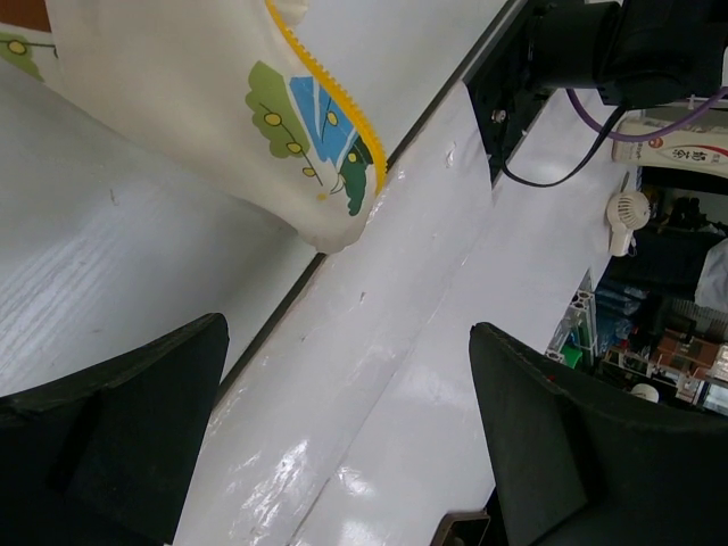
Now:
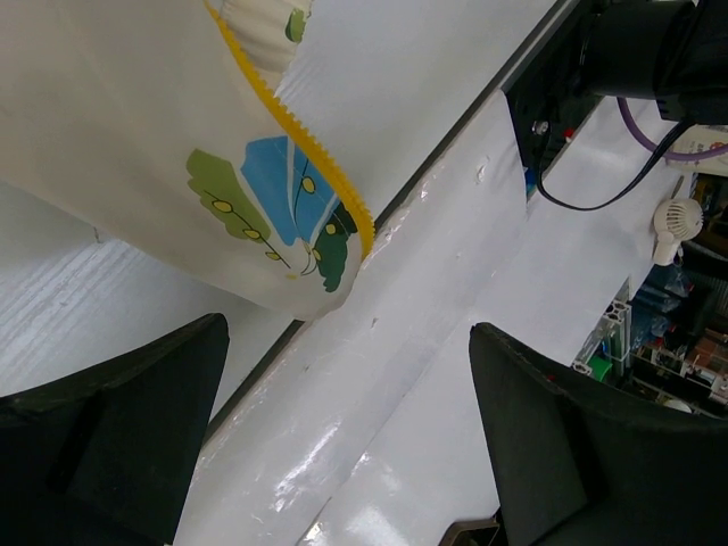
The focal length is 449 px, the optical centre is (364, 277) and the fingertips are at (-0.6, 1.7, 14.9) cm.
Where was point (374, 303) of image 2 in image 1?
[362, 276]
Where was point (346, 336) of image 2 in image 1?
[338, 308]
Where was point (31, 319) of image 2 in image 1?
[53, 275]
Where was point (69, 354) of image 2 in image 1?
[88, 312]
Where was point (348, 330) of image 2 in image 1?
[340, 302]
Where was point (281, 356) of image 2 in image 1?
[280, 324]
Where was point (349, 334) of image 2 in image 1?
[341, 307]
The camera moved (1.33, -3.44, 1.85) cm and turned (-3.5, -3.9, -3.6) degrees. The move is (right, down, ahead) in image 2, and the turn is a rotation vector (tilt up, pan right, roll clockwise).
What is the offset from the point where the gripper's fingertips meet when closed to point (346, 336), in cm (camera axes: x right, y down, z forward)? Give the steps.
Match in image 1: (338, 308)
Lens distortion: small
With the camera's turn undone = (338, 308) rotated by (3.5, 3.9, 3.6) degrees = (368, 280)
Parallax in y = 280 - 336 = -56 px
Pixels from centre = 280 - 277 = 3 px
Depth = (focal length * move down - pixels from centre * move ahead) / parallax = (449 * (-3.44) - 3 * 1.85) / (-56) = (-1544.56 - 5.55) / (-56) = -1550.11 / (-56) = 27.7 cm
Right of the camera = (x - centre x) * depth / focal length = (346 - 364) * 27.7 / 449 = -1.1 cm
Down from the camera = (y - centre y) * depth / focal length = (336 - 277) * 27.7 / 449 = 3.6 cm
From the fingertips = (right, down, depth) - fingertips = (-1.1, 3.6, 27.7) - (-0.6, 1.7, 14.9) = (-0.5, 1.9, 12.8) cm
Between the fingers? no
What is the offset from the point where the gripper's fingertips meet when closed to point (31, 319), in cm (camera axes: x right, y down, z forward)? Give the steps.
Match in image 1: (53, 275)
Lens distortion: small
With the camera's turn undone = (53, 275) rotated by (3.5, 3.9, 3.6) degrees = (97, 230)
Parallax in y = 230 - 319 = -89 px
Pixels from centre = 230 - 277 = -47 px
Depth = (focal length * move down - pixels from centre * move ahead) / parallax = (449 * (-3.44) - (-47) * 1.85) / (-89) = (-1544.56 - (-86.95)) / (-89) = -1457.61 / (-89) = 16.4 cm
Right of the camera ≈ -12.4 cm
Down from the camera ≈ 1.5 cm
From the fingertips = (right, down, depth) - fingertips = (-12.4, 1.5, 16.4) - (-0.6, 1.7, 14.9) = (-11.8, -0.2, 1.5) cm
Between the fingers? no
